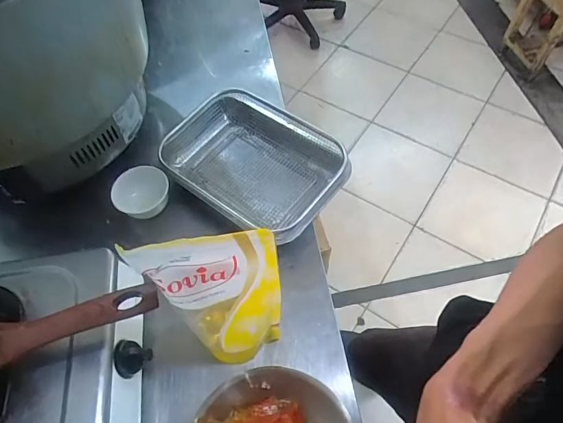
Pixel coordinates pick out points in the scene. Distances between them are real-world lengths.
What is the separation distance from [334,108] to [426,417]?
1.802 m

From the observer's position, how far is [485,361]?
29.3 cm

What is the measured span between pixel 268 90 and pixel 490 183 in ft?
3.583

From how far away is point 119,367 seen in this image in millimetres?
494

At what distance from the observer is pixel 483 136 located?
1705 mm

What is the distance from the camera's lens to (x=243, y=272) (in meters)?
0.422

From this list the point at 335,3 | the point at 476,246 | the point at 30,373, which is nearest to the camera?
the point at 30,373

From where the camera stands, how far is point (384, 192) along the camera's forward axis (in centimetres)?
162.9

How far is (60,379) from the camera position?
471 millimetres

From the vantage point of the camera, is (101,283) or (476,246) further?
(476,246)

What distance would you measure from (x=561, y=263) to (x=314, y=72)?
1748 mm

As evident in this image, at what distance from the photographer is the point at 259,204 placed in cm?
69.0

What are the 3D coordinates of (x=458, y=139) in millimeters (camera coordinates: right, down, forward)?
(732, -296, 1694)

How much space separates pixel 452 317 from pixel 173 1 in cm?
101.9

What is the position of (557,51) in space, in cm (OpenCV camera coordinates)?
(117.8, -68.2, 175.7)

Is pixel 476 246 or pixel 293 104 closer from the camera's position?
pixel 476 246

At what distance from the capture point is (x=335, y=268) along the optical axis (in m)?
1.397

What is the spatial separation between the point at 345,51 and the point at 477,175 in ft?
2.892

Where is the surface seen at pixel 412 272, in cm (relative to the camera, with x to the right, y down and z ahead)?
(45.5, 21.1, 143.1)

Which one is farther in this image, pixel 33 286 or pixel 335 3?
pixel 335 3

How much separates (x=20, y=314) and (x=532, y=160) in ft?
5.774

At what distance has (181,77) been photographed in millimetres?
888

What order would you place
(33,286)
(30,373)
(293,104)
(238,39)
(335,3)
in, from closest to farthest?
1. (30,373)
2. (33,286)
3. (238,39)
4. (293,104)
5. (335,3)
